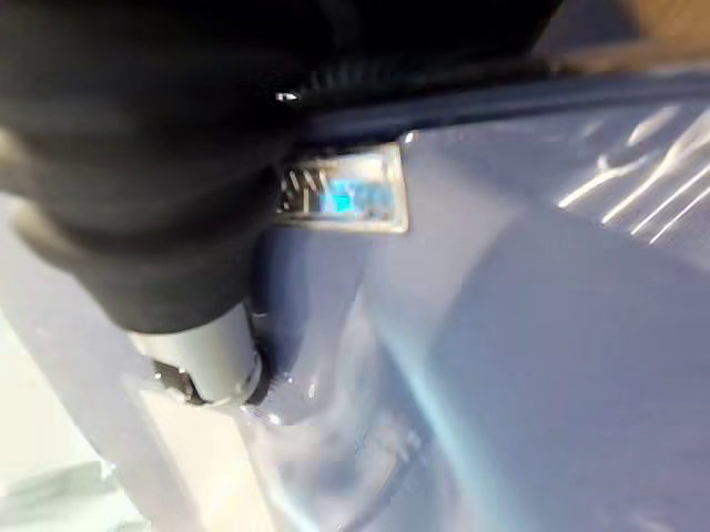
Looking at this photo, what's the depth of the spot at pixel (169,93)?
2.8 inches or so.
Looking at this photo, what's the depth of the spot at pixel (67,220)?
3.6 inches or so.
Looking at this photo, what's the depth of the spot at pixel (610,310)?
4.0 inches or so.
